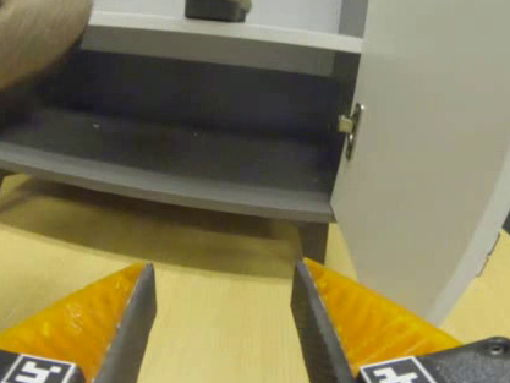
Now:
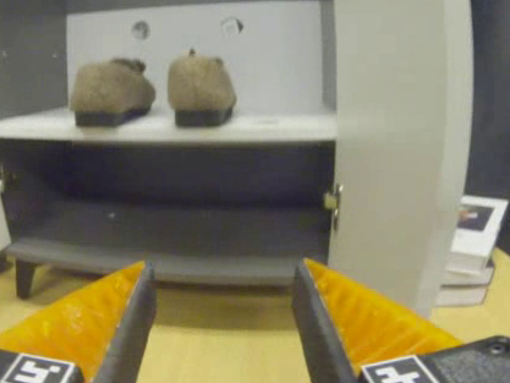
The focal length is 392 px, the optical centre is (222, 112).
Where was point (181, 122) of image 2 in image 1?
[191, 13]
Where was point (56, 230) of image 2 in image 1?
[34, 137]
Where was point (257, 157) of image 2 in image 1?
[260, 83]
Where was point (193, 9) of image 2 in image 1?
out of view
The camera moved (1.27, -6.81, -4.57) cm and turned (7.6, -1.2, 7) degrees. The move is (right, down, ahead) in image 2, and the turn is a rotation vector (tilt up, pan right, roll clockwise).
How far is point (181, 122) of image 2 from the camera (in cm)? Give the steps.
Same point in image 1: (191, 13)
Lens distortion: too large to triangulate
Depth: about 42.8 cm
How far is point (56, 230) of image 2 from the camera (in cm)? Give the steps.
Same point in image 1: (34, 137)
Lens distortion: too large to triangulate
Depth: about 55.3 cm
